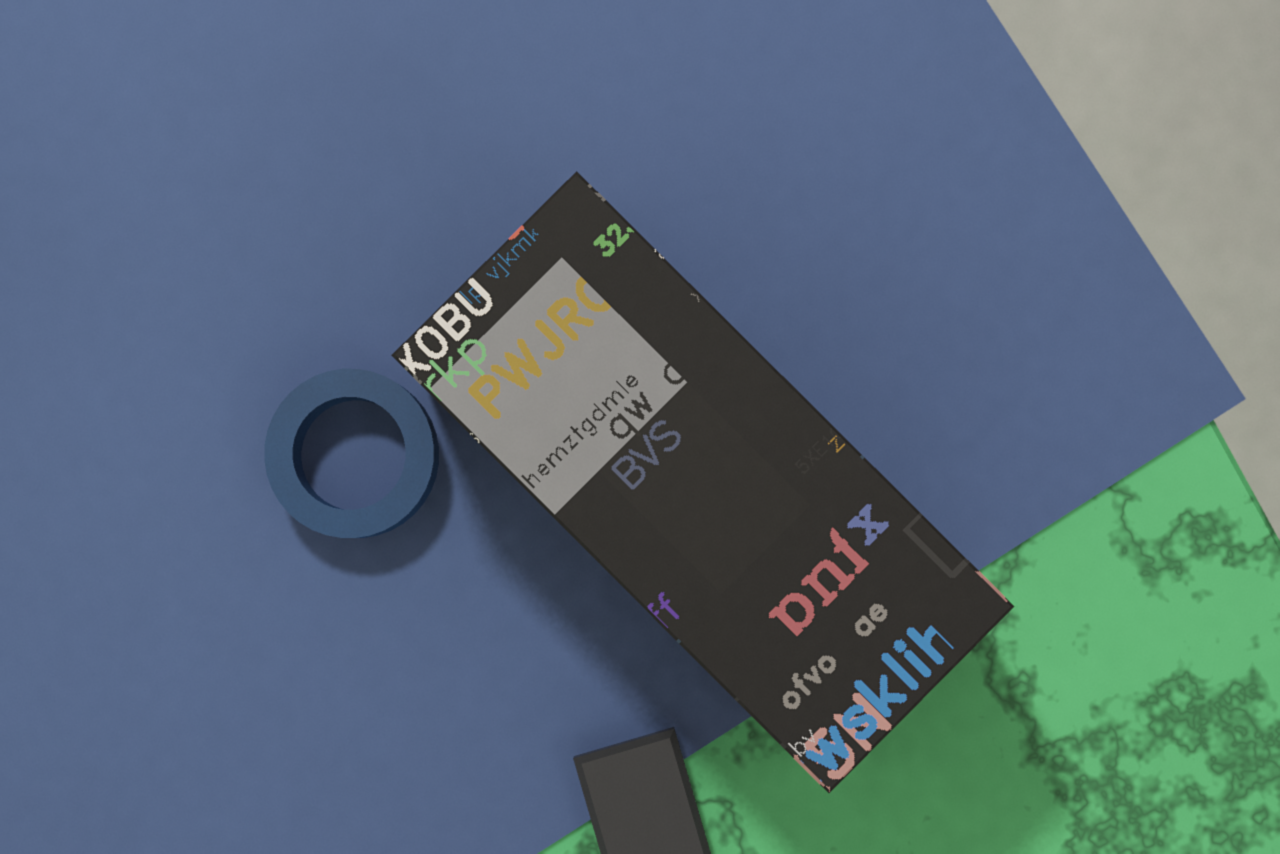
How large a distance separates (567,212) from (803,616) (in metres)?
0.118

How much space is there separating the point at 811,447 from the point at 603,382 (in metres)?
0.055

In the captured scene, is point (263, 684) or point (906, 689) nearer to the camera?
point (906, 689)

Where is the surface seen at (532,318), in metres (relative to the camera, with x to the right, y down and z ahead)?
(-0.027, -0.027, 0.639)

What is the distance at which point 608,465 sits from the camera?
63.8 centimetres

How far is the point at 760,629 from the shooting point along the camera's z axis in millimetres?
636

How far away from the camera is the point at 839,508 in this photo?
63.7cm

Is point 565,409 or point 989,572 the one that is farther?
point 989,572

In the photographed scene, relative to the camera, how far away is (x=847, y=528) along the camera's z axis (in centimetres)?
63.7

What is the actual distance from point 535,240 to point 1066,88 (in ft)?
2.492

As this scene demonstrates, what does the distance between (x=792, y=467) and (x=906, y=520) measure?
3.2cm

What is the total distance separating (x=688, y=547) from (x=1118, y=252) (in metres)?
0.179

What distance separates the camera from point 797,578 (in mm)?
636

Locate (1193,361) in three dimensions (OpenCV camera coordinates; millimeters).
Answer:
(160, -19, 731)

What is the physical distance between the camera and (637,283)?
64.0 cm

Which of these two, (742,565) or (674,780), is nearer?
(742,565)

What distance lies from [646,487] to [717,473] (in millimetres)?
18

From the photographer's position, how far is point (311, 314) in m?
0.732

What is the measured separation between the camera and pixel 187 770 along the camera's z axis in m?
0.726

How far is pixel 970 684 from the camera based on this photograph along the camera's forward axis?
72.9 centimetres

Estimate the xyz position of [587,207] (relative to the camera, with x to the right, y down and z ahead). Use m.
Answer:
(-0.013, -0.056, 0.641)
